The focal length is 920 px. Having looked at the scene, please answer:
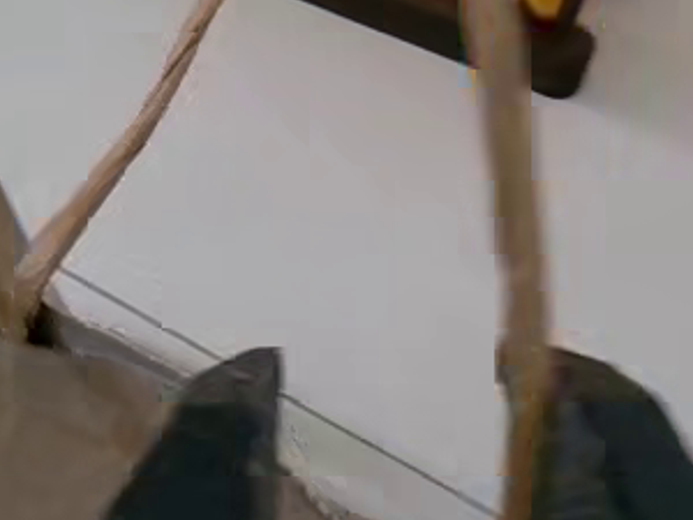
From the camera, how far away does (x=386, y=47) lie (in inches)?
14.98

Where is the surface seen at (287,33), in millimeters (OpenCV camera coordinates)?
(-24, -92, 378)

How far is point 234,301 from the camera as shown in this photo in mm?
289

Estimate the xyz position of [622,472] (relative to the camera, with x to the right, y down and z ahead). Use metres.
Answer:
(0.022, 0.017, 0.074)

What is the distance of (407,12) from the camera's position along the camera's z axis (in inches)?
14.79

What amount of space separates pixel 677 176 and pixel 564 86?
5.6 centimetres

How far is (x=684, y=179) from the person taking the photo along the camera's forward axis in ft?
1.153

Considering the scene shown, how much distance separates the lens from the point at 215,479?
0.239 ft

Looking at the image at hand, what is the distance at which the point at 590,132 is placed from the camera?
36.2cm

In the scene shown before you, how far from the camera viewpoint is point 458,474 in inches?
10.25

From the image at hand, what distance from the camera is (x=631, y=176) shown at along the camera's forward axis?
34.8cm

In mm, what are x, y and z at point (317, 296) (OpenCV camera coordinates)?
(-9, 12, 294)

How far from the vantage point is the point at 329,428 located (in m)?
0.265
